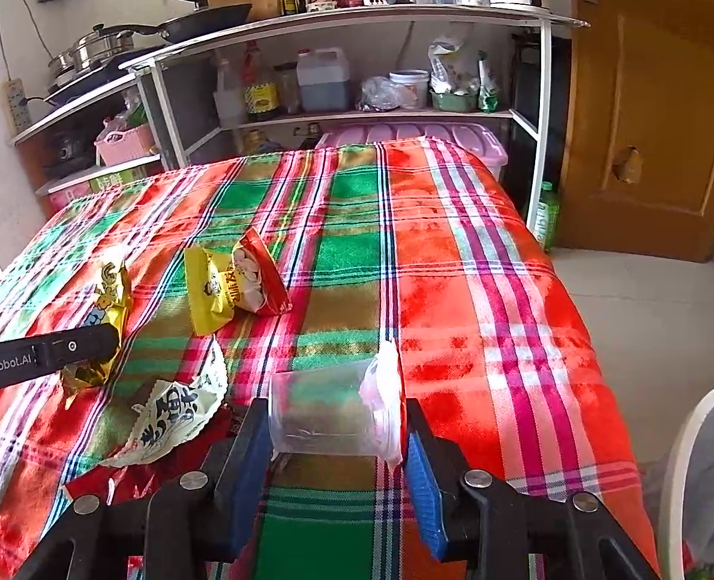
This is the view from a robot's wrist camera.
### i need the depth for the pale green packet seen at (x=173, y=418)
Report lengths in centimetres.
~13.2 cm

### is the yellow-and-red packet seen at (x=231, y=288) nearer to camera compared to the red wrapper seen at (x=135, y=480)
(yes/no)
no

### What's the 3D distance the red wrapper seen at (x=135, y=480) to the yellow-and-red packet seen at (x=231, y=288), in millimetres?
~115 mm

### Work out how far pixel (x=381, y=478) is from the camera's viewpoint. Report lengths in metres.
~0.131 m

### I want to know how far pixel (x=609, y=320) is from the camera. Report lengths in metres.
~0.863 m

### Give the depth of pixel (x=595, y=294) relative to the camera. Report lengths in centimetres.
~94.4 cm

